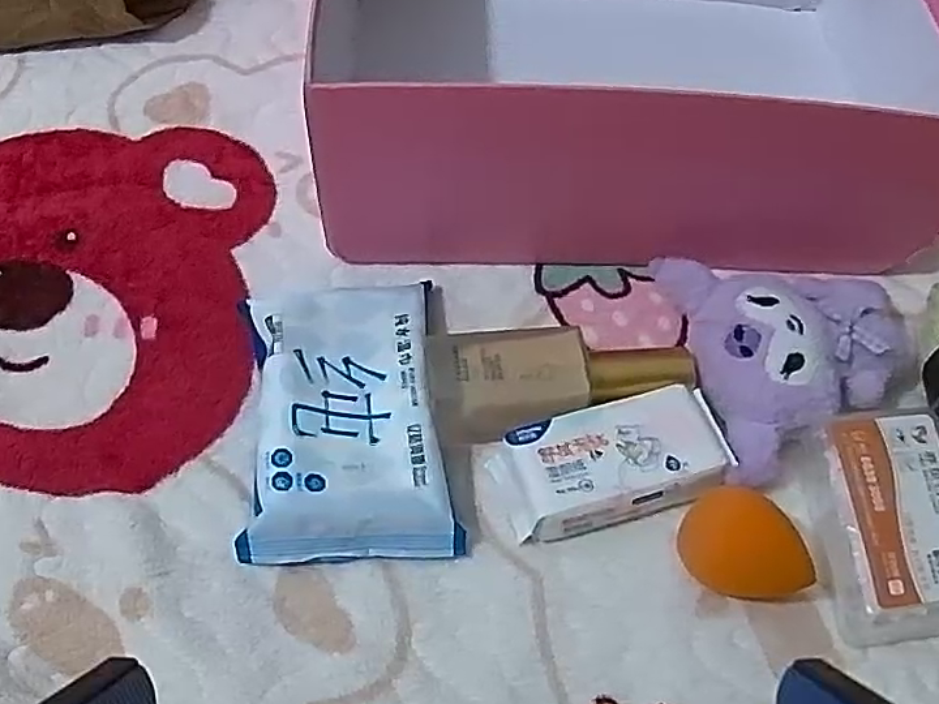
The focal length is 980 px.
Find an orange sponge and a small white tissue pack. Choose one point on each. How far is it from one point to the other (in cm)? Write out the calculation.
Orange sponge: at (746, 546), depth ≈ 31.8 cm
Small white tissue pack: at (609, 466), depth ≈ 33.4 cm
Difference across the image ≈ 5.3 cm
Depth difference = 33.4 - 31.8 = 1.6 cm
Straight-line distance = sqrt(difference across the image^2 + depth difference^2) = sqrt(5.3^2 + 1.6^2) = 5.5 cm
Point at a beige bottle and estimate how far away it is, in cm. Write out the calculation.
Position in the image: (537, 374)
Opposite edges: (432, 392), (696, 368)
Size in pixels = sqrt((696 - 432)^2 + (392 - 368)^2) = 265 px
Actual size ≈ 9.8 cm
Depth = focal length * actual size / size in pixels = 980 * 9.8 / 265 = 36.2 cm
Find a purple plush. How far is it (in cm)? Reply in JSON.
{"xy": [792, 361], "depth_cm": 34.3}
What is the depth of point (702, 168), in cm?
34.8
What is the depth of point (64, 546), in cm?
31.5
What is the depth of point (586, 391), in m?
0.346
